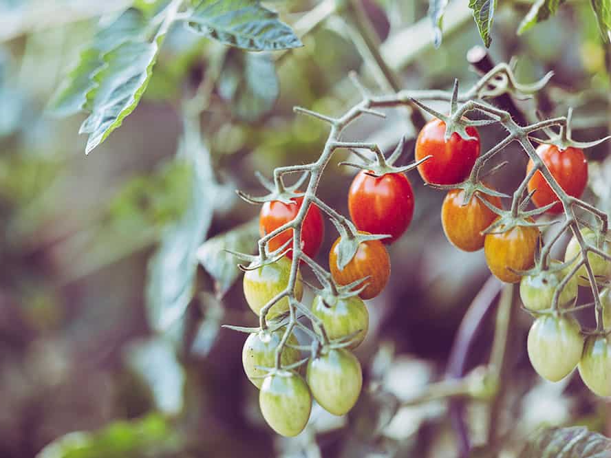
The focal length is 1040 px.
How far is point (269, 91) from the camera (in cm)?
55.5
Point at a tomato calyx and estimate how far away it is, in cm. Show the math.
Location: (383, 161)
Edges: (339, 165), (431, 158)
Apparent span = √((431 − 339)² + (165 − 158)²) = 92 px
Real span ≈ 3.8 cm
Distance from the camera = focal length × real span ÷ apparent span = 1040 × 3.8 ÷ 92 = 43.0 cm
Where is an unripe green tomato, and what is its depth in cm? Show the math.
Location: (554, 346)
Edges: (552, 381), (556, 317)
Apparent span = √((556 − 552)² + (381 − 317)²) = 64 px
Real span ≈ 2.5 cm
Distance from the camera = focal length × real span ÷ apparent span = 1040 × 2.5 ÷ 64 = 40.6 cm
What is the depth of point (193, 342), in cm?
62.6
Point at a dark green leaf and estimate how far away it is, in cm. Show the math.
Location: (224, 258)
Edges: (212, 277), (255, 219)
Apparent span = √((255 − 212)² + (277 − 219)²) = 72 px
Real span ≈ 3.5 cm
Distance from the camera = focal length × real span ÷ apparent span = 1040 × 3.5 ÷ 72 = 50.6 cm
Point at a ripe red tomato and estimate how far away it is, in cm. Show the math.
Location: (381, 203)
Edges: (353, 181), (409, 225)
Apparent span = √((409 − 353)² + (225 − 181)²) = 71 px
Real span ≈ 2.9 cm
Distance from the camera = focal length × real span ÷ apparent span = 1040 × 2.9 ÷ 71 = 42.5 cm
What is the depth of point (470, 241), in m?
0.43
